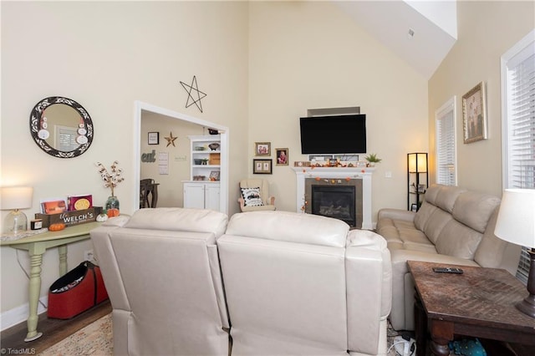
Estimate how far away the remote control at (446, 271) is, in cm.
157.0
